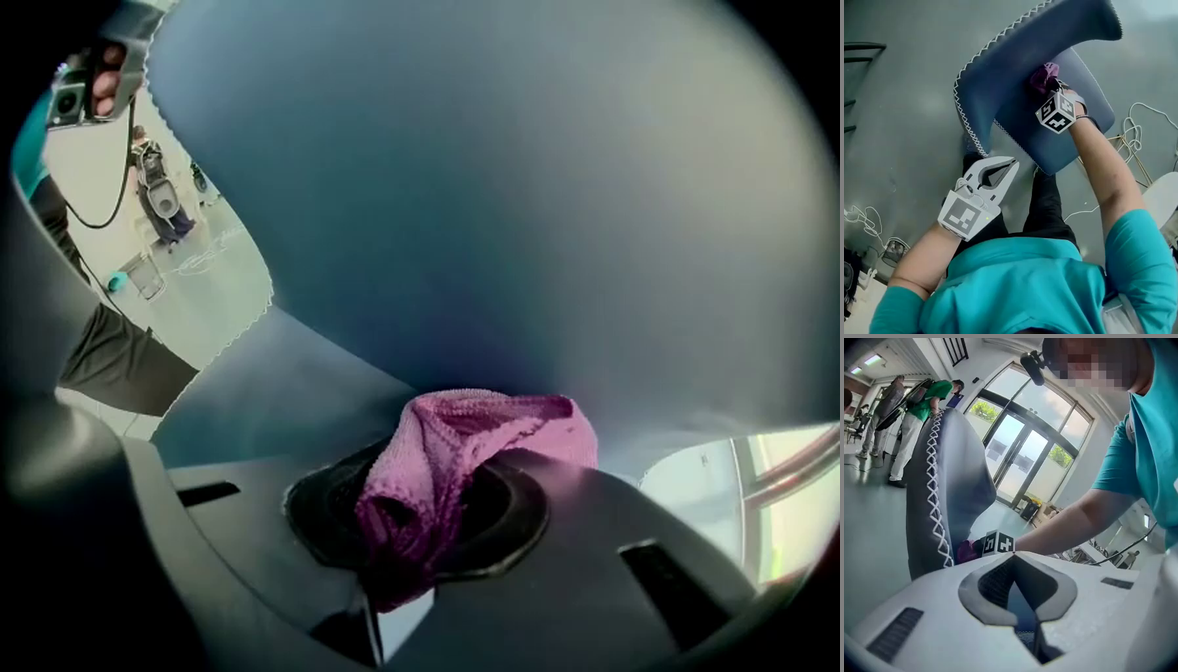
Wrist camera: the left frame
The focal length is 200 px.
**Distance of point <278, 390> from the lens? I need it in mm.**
approx. 120 mm

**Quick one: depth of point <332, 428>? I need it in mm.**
approx. 117 mm

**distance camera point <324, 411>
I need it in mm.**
approx. 119 mm

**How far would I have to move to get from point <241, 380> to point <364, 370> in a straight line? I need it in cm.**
approx. 10.0 cm

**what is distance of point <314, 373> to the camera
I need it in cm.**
approx. 13.8 cm

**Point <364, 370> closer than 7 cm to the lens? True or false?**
false

